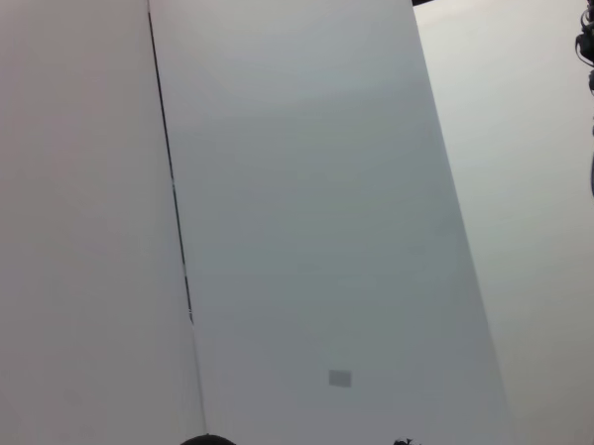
Input: what's the real distance the pale panelled wall at (307,187) to the spot at (75,444)
(Unit: meters) Just the number.
Output: 0.46
Input: Are the camera and the pale panelled wall at (307,187) separated by more than 0.4 m?
Output: yes
Input: How far off is the spot at (25,102) from whoever took this picture in meters? Just the number.
Output: 0.65
Input: How far from the camera would you say the spot at (354,411) is in meters? Just the number.
Output: 0.81
Input: Looking at this photo, what's the depth of the spot at (539,230) in meters? Just the number.
Output: 1.92
